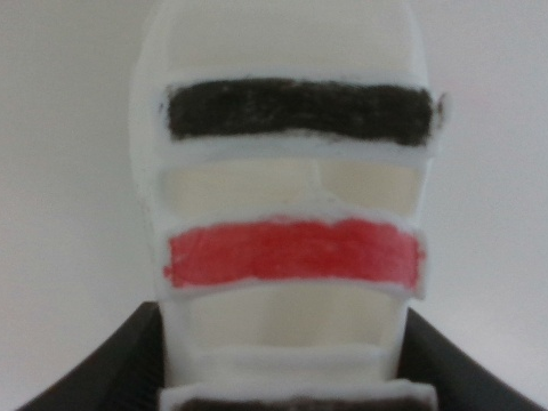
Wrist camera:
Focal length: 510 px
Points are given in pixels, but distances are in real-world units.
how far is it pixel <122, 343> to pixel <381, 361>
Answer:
5.0 centimeters
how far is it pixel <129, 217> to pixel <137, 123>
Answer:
2.7 centimeters
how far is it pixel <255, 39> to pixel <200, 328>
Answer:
4.7 centimeters
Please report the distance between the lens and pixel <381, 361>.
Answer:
10.3 centimeters
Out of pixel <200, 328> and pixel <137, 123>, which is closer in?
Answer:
pixel <200, 328>
